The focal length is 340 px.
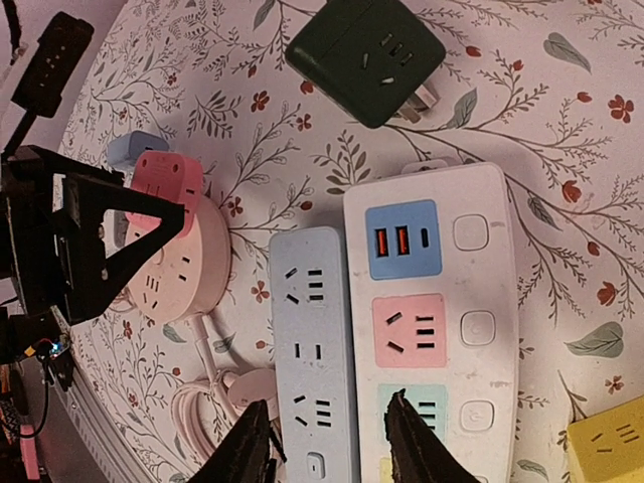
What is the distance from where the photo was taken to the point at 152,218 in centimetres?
21.3

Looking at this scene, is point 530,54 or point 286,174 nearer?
point 530,54

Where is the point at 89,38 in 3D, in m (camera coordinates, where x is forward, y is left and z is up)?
(0.124, 0.118, 0.101)

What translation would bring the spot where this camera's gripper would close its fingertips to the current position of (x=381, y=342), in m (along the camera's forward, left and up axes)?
(0.061, -0.026, 0.004)

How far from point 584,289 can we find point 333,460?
16.0 cm

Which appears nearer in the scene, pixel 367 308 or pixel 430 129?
pixel 367 308

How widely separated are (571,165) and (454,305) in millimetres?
98

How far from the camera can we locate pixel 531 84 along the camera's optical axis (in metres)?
0.153

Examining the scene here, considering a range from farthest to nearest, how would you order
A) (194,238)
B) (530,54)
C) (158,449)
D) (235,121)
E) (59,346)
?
1. (59,346)
2. (158,449)
3. (235,121)
4. (194,238)
5. (530,54)

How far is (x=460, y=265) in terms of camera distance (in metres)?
0.140

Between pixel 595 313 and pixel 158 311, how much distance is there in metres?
0.276

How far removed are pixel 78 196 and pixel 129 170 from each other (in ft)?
0.574

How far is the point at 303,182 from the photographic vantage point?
21.3cm

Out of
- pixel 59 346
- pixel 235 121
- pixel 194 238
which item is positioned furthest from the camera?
pixel 59 346

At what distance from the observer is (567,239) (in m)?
0.143

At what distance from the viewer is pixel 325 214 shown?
205 mm

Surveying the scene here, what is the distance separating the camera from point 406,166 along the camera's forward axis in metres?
0.178

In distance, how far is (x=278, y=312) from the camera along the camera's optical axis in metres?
0.184

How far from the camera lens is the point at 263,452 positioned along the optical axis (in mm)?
82

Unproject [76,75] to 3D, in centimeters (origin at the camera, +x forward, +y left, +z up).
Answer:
(42.6, 41.1, 27.3)

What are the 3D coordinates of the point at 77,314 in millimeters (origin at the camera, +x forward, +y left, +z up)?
(130, 115, -35)

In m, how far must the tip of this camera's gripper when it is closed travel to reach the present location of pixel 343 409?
0.078

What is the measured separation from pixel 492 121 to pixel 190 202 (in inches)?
7.35

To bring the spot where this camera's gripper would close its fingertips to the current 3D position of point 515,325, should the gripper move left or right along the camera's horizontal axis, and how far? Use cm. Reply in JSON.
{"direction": "right", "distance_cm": 8.1}

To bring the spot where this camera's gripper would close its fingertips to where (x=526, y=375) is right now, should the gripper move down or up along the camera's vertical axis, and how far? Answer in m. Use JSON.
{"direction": "down", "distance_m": 0.018}

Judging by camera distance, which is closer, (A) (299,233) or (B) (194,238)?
(A) (299,233)

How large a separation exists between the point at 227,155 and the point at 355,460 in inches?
8.65
